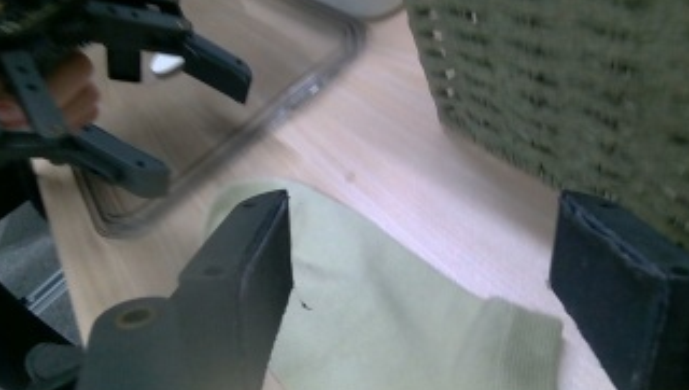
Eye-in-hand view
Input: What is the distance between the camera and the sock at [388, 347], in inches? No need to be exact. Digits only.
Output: 7
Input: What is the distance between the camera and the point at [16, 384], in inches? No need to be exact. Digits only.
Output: 18
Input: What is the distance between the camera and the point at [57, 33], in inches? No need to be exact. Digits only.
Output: 9
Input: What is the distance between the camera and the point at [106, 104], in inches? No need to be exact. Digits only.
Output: 15
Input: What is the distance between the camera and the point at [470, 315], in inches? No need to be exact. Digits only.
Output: 7
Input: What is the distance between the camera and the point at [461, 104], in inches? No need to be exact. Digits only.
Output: 8
